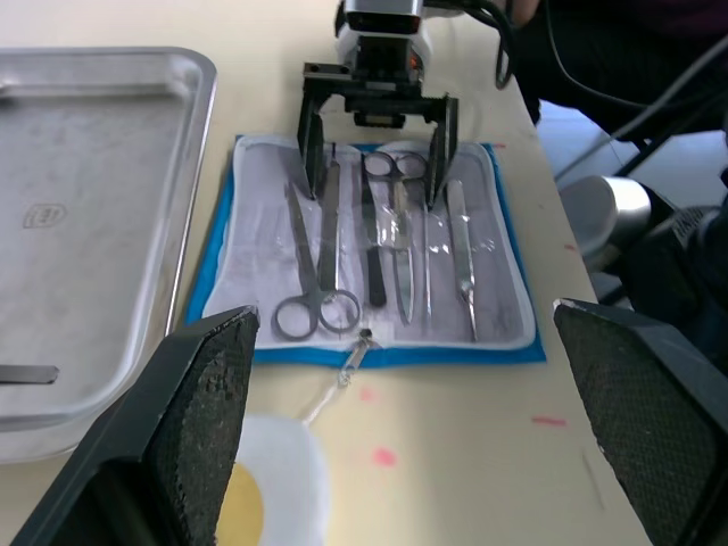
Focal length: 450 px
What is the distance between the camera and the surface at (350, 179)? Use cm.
29.5 cm from the camera.
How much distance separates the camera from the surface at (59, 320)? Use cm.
The camera is 24.0 cm from the surface at (59, 320).
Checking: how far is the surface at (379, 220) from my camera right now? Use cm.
Somewhere near 27.6 cm.
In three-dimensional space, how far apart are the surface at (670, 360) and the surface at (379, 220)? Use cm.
Somewhere around 21.8 cm.
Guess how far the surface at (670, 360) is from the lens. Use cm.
It's about 6.7 cm away.
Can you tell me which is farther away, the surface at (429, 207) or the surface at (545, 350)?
The surface at (429, 207) is deeper.
